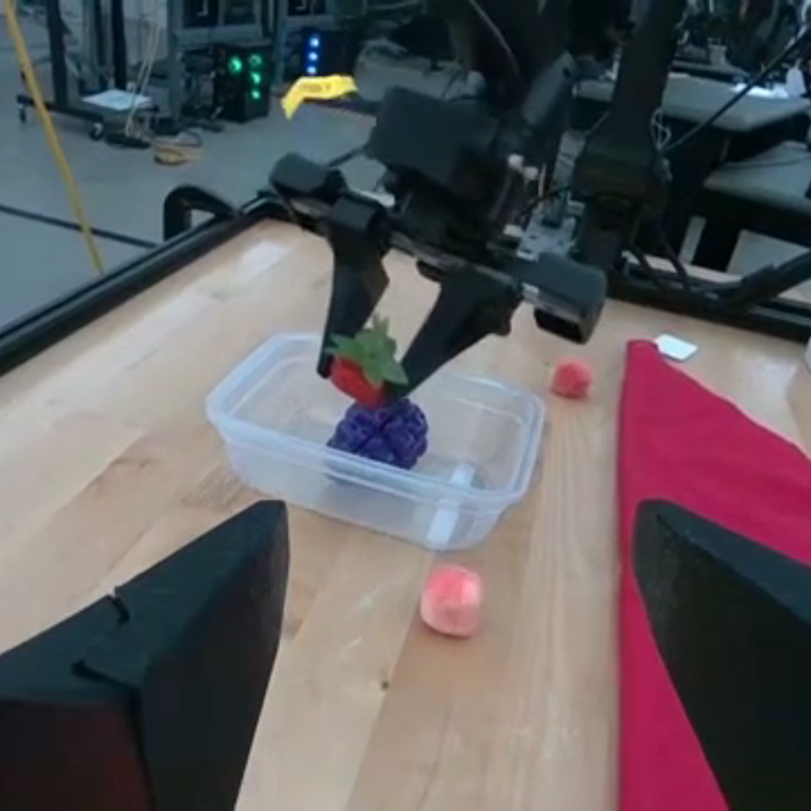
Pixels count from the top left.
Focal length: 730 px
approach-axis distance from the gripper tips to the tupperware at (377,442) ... 27.1 cm
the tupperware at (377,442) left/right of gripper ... Left
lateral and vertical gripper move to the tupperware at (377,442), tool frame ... 2.4 cm to the left; 9.5 cm down
